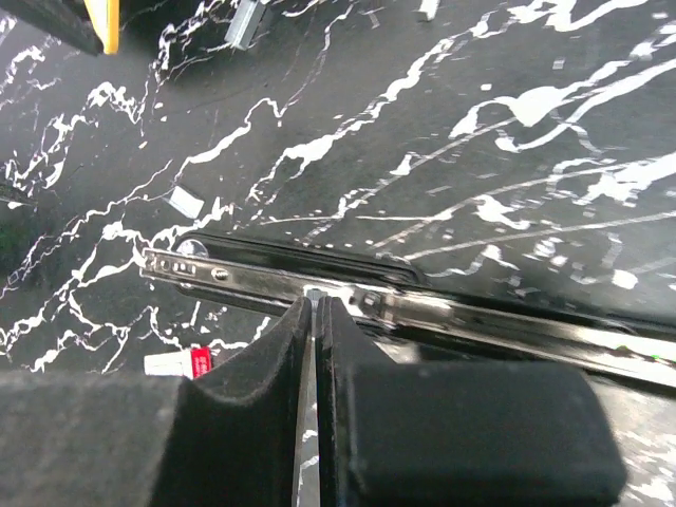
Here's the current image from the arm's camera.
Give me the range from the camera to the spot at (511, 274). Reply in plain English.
The camera is 17.6 centimetres from the spot at (511, 274).
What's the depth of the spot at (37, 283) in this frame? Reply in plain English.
Roughly 32.5 centimetres.
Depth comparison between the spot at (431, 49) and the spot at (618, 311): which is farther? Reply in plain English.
I think the spot at (431, 49).
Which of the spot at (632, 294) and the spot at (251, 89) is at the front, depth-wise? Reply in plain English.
Going with the spot at (632, 294).
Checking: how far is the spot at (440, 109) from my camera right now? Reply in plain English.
Roughly 19.4 centimetres.
